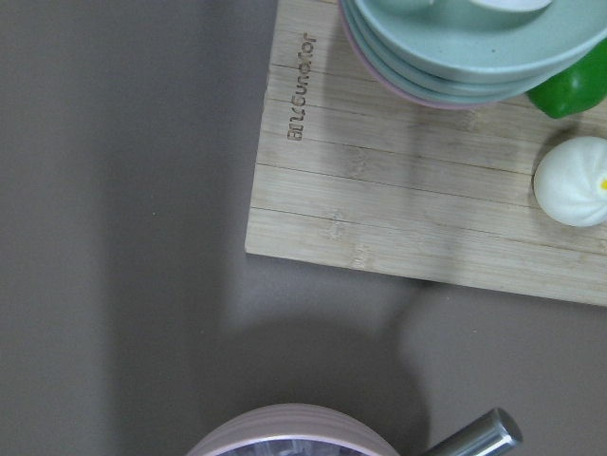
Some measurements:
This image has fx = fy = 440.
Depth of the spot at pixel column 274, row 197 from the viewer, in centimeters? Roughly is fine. 31 cm
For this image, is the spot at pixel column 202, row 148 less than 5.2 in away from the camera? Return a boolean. False
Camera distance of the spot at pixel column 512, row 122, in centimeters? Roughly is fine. 30 cm
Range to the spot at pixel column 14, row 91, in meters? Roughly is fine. 0.31 m
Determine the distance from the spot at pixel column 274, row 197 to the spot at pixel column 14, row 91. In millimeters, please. 202 mm
